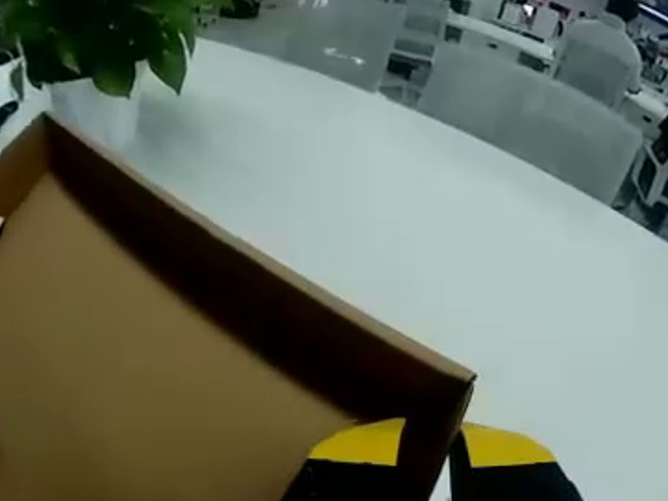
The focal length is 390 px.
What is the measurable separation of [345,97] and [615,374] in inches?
26.88

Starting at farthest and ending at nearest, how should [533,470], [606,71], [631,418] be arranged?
[606,71]
[631,418]
[533,470]

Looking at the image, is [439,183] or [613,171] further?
[613,171]

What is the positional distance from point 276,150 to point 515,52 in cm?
265.0

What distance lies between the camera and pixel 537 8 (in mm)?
3573

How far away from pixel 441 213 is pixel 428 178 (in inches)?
3.39

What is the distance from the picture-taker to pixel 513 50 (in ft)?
7.853

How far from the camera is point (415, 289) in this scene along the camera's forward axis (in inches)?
15.11

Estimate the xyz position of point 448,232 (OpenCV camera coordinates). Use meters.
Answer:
(0.139, -0.023, 0.462)

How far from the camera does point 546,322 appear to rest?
36.6 centimetres

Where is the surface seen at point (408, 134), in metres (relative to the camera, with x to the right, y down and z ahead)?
(0.126, -0.206, 0.659)

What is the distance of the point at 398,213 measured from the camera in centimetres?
47.6

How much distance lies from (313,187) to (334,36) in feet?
4.169

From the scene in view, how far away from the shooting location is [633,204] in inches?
77.67

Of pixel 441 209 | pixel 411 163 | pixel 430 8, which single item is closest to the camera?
pixel 441 209

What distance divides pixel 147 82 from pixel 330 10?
1.030 metres

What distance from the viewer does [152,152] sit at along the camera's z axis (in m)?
0.519

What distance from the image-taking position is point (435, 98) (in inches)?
31.01

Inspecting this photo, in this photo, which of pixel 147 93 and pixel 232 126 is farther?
pixel 147 93

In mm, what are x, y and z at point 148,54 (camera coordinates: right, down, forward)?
(-249, -243, 415)

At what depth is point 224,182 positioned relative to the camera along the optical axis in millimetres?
482

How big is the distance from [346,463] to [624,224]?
69.9 centimetres
